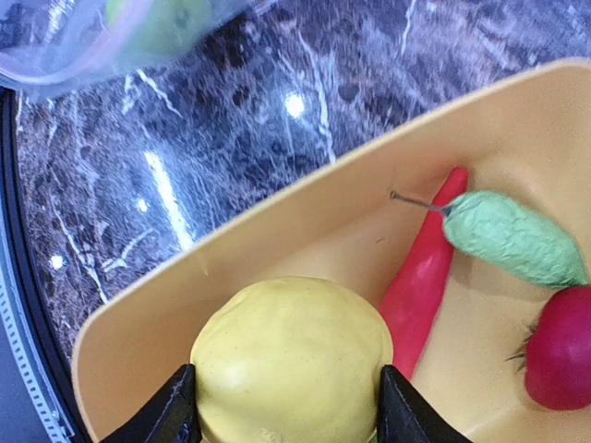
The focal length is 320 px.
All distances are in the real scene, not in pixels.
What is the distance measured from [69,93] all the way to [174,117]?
173 mm

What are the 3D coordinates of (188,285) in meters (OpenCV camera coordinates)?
(-0.045, 0.029, 0.138)

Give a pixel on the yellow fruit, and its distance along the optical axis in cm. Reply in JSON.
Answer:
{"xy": [291, 360], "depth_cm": 8.0}

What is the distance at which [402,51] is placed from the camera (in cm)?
21.1

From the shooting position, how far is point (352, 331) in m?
0.09

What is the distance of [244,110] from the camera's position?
0.23 m

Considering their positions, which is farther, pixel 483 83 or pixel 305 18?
pixel 305 18

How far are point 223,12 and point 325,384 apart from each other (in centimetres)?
30.4

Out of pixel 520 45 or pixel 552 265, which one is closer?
pixel 552 265

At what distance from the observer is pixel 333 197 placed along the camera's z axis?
0.413 ft

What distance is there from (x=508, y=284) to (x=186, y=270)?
0.20 metres

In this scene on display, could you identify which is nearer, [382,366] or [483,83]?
[382,366]

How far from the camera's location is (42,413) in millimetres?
270

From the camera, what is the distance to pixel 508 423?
162 millimetres

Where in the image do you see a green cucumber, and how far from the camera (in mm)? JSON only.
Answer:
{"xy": [512, 238], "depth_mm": 136}

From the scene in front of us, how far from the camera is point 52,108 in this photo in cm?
29.5

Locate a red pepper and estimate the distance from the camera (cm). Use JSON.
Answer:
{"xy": [425, 277], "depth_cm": 16.6}

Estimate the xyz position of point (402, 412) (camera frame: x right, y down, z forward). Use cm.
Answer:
(3.1, 5.1, 7.1)

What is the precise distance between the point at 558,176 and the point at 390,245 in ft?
0.47

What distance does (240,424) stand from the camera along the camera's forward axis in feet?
0.25
